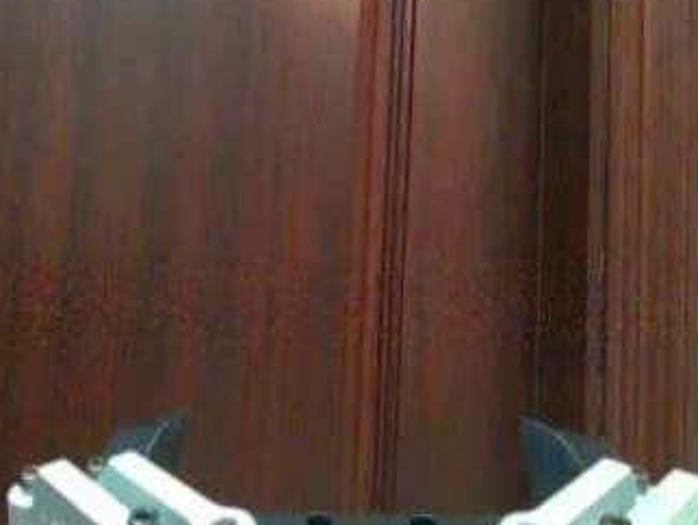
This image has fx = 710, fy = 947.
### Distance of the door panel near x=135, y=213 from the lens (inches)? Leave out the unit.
22.8

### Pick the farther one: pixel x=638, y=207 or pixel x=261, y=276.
pixel x=261, y=276

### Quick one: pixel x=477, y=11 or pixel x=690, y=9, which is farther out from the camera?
pixel x=477, y=11

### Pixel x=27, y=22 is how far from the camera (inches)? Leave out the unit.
22.5

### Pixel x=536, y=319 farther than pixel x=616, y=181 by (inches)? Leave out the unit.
3.5

